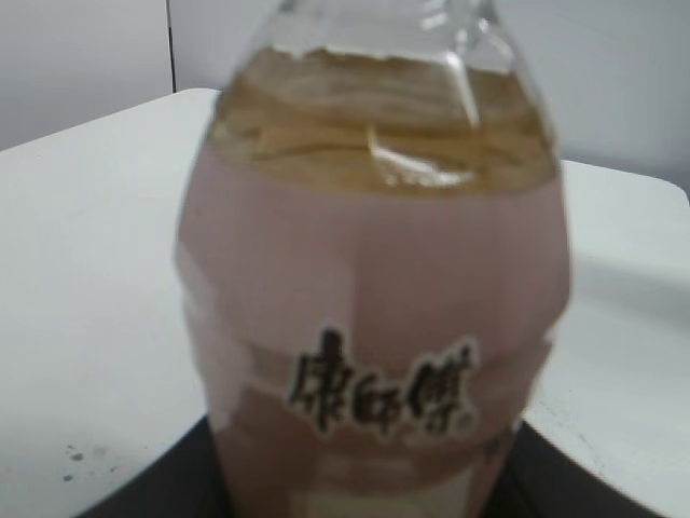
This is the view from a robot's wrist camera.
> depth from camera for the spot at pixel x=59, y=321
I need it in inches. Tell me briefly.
Looking through the camera, the spot at pixel x=59, y=321 is about 12.4 inches away.
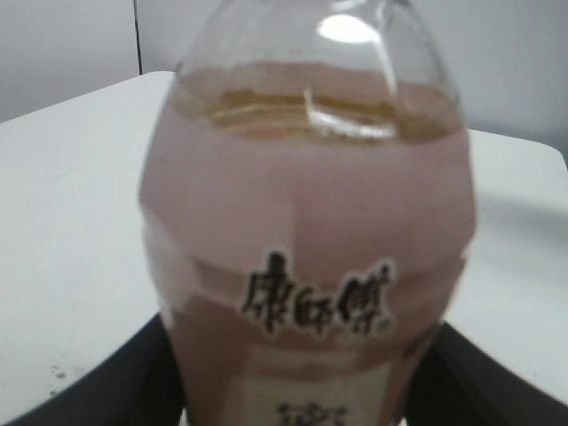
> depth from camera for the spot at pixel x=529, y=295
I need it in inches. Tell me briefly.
Looking through the camera, the spot at pixel x=529, y=295 is about 12.4 inches away.
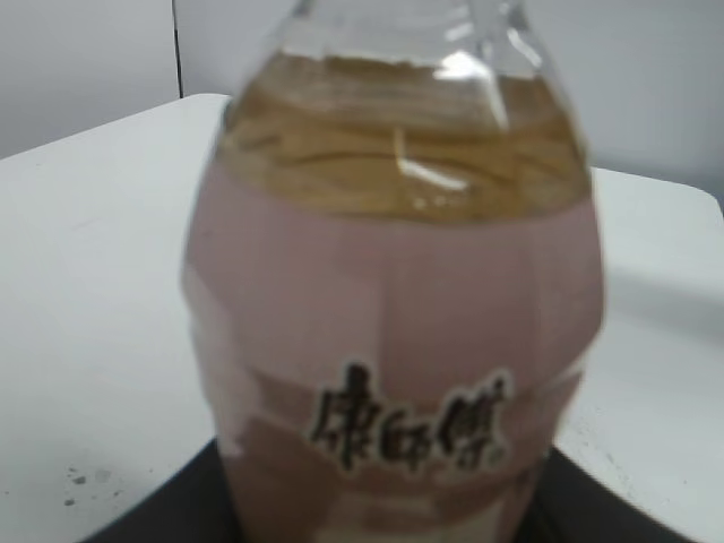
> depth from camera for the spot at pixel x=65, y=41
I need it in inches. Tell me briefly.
Looking through the camera, the spot at pixel x=65, y=41 is about 22.7 inches away.
